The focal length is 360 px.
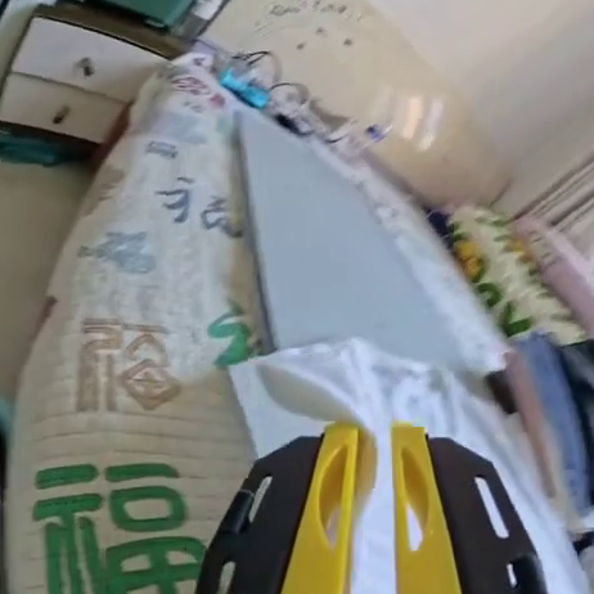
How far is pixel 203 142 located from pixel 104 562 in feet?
2.114

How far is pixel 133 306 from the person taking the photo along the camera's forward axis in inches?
11.09

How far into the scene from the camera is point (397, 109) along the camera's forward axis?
1791 millimetres

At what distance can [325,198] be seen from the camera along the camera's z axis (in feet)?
2.573

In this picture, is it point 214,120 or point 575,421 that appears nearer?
point 575,421

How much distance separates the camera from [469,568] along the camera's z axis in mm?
52

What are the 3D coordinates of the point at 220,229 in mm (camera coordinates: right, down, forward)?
(-91, -82, 439)

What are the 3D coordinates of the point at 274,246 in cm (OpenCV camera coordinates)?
(-2.8, -6.2, 45.2)

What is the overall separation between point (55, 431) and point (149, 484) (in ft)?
0.215

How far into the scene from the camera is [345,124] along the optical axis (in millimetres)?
1365

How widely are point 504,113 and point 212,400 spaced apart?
2437 millimetres

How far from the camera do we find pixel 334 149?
140.6 cm

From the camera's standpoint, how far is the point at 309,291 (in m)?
0.421

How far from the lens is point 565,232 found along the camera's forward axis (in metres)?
1.724

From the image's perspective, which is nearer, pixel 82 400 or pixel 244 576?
pixel 244 576

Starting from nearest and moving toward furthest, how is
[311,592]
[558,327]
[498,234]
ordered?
[311,592] < [558,327] < [498,234]

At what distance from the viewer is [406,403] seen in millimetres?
354

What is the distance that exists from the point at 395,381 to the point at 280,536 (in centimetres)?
32.2

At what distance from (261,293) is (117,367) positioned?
166 mm

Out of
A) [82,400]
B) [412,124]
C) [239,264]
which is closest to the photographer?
[82,400]

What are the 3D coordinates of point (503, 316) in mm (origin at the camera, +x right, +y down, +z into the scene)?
(794, 39, 1269)

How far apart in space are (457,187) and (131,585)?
8.139 ft

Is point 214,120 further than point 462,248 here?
No
